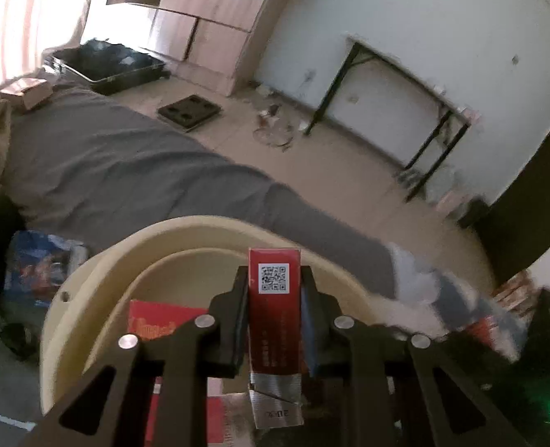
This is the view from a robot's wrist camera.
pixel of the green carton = not found
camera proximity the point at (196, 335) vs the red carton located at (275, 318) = the point at (196, 335)
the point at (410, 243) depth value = 142 cm
